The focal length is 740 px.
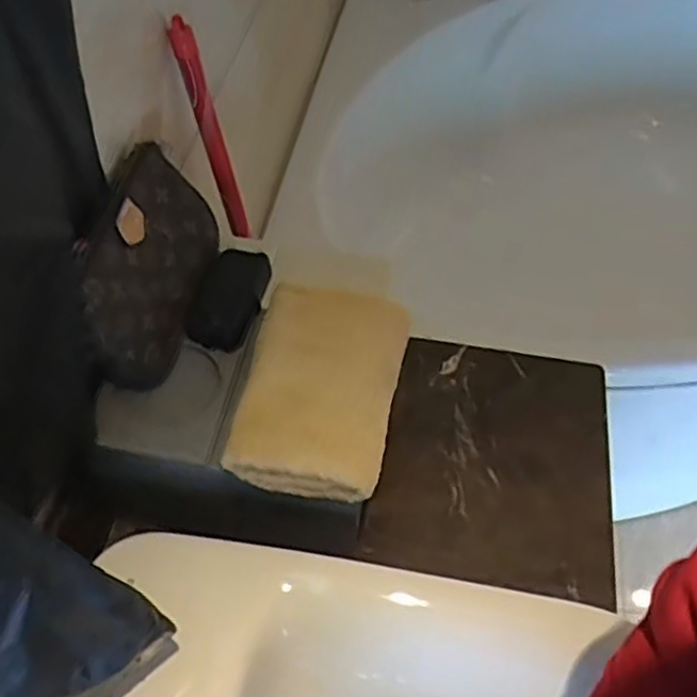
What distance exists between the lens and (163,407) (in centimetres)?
60.5

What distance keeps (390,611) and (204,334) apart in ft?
0.909

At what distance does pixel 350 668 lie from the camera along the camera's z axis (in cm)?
56.2

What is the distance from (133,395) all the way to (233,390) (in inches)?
3.29

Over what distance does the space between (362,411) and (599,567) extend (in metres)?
0.292

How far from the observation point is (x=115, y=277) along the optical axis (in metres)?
0.581

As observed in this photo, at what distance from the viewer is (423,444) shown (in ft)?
2.429

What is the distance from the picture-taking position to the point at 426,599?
0.563 meters

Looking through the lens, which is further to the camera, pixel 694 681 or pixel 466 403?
pixel 466 403

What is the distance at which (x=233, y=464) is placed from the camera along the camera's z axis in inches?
21.61

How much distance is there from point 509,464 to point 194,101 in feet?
1.628

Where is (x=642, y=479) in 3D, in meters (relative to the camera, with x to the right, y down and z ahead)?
(0.587, 0.261, 1.493)

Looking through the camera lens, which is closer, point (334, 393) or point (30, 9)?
point (30, 9)

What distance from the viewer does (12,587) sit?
36.9 cm

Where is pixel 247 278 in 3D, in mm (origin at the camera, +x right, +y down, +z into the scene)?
(-94, -65, 692)

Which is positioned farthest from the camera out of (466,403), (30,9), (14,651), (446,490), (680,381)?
(680,381)

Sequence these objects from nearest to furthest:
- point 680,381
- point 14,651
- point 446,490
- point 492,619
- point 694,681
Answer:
point 694,681, point 14,651, point 492,619, point 446,490, point 680,381

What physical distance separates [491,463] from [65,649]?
1.460 ft

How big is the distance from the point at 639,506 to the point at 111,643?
139.6cm

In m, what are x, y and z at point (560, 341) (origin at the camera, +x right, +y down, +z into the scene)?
(0.418, -0.014, 1.476)

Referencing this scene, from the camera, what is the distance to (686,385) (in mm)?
1165

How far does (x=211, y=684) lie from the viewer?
0.561m

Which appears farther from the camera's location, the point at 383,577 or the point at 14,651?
the point at 383,577
